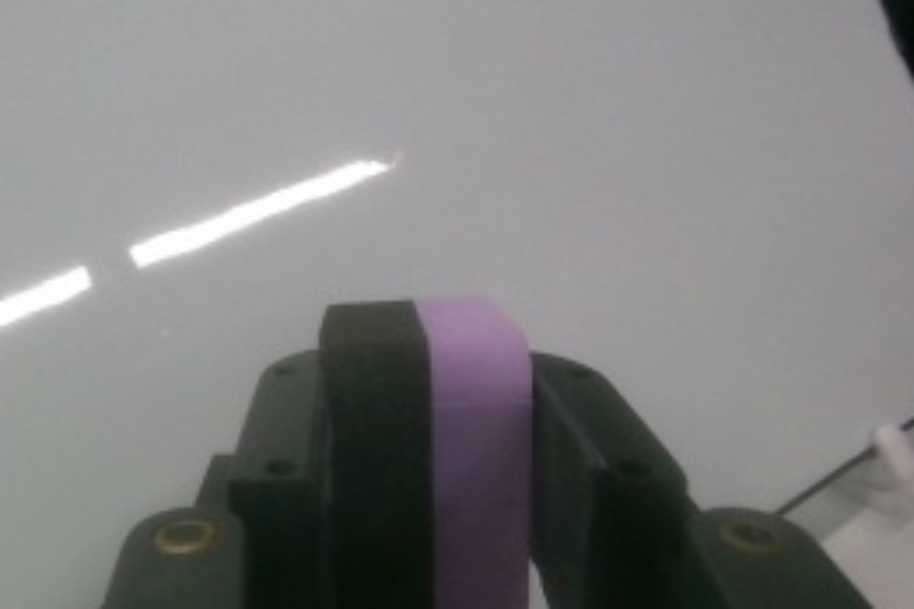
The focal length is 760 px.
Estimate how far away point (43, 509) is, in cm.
18.8
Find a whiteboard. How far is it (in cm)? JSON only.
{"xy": [145, 148], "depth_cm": 20.9}
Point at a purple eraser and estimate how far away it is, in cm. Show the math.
Pixel: (474, 341)
Endpoints: (435, 544), (526, 540)
Size in pixels = √((526 - 435)² + (544 - 540)²) = 91 px
True size ≈ 1.1 cm
Distance from the camera = focal length · true size / size in pixels = 760 · 1.1 / 91 = 9.2 cm
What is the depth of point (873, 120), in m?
0.306
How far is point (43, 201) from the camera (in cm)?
19.8
